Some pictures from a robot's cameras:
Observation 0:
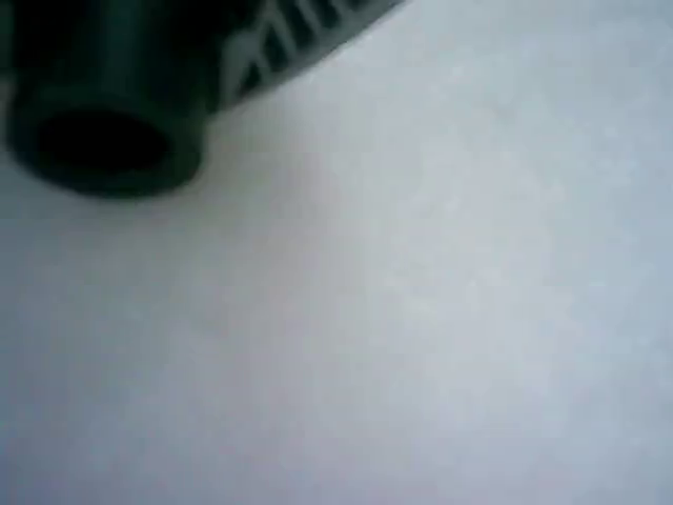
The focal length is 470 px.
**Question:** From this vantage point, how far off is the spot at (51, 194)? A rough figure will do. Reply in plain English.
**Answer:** By my estimate, the spot at (51, 194) is 5 inches from the camera.

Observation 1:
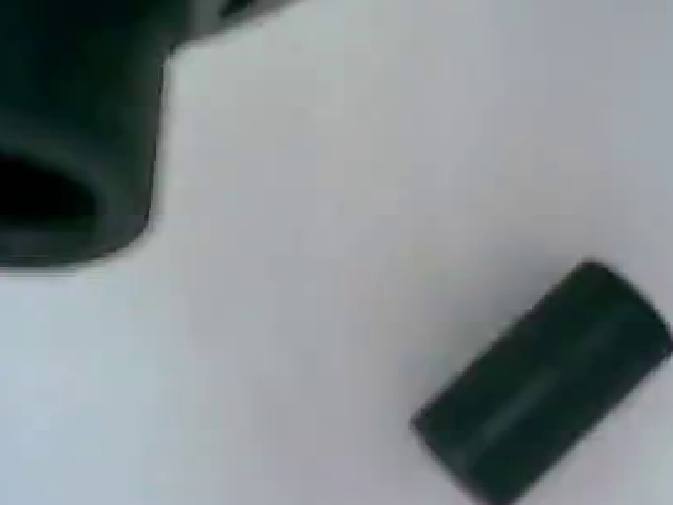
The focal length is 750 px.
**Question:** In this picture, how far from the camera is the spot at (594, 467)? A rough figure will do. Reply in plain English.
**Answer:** The spot at (594, 467) has a depth from the camera of 8 inches.

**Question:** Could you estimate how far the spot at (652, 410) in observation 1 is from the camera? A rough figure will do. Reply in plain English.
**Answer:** The range from the camera to the spot at (652, 410) in observation 1 is 8 inches.

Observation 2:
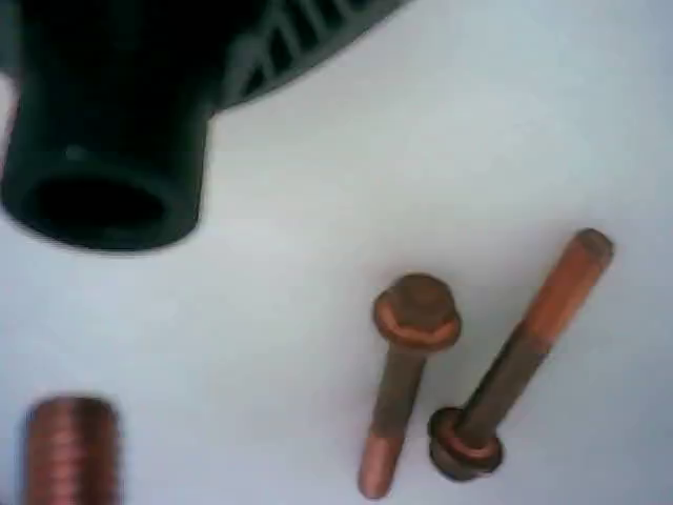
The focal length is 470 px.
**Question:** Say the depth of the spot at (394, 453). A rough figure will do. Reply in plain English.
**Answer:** Along the camera's viewing axis, the spot at (394, 453) is 7 inches out.

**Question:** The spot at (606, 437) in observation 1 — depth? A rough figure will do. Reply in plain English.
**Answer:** The spot at (606, 437) in observation 1 sits 8 inches from the camera.

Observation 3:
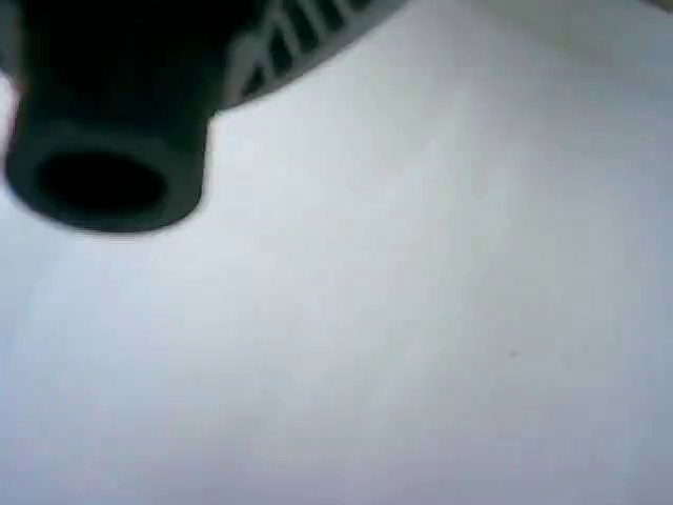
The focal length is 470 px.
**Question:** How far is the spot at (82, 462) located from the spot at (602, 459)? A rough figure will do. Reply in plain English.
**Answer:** Between the spot at (82, 462) and the spot at (602, 459), the distance is 10 inches.

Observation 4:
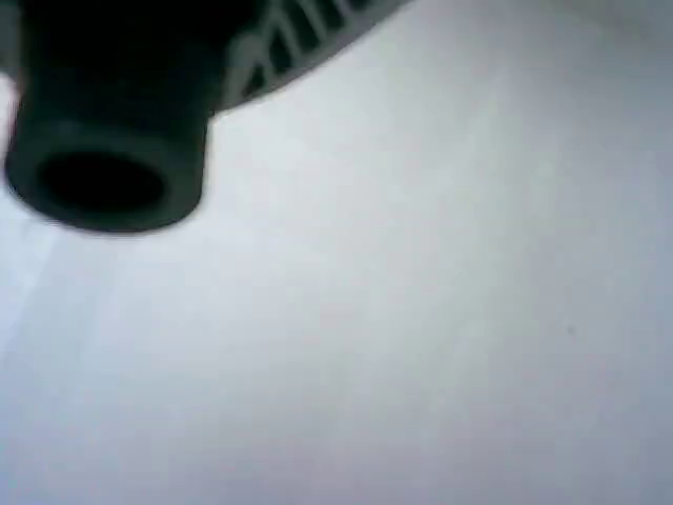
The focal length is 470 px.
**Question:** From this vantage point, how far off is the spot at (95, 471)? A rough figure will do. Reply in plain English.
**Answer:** The picture puts the spot at (95, 471) at a depth of 9 inches.

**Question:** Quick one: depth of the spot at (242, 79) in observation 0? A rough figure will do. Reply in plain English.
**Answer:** By my estimate, the spot at (242, 79) in observation 0 is 3 inches from the camera.

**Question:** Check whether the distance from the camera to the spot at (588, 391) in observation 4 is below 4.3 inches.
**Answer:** No.

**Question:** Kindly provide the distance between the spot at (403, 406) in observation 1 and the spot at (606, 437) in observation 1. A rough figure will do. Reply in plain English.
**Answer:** The spot at (403, 406) in observation 1 and the spot at (606, 437) in observation 1 sit about 2 inches from each other.

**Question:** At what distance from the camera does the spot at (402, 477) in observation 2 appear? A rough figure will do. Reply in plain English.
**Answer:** Measured from the camera, the spot at (402, 477) in observation 2 is 8 inches away.

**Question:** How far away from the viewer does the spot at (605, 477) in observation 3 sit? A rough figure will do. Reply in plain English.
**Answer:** The distance from the camera to the spot at (605, 477) in observation 3 is 10 inches.

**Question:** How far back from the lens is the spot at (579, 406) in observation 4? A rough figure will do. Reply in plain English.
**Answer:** The spot at (579, 406) in observation 4 sits 10 inches from the camera.

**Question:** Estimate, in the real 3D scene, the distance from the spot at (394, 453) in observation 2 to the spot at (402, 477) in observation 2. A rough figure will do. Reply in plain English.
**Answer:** Going straight from the spot at (394, 453) in observation 2 to the spot at (402, 477) in observation 2 covers 1 inch.

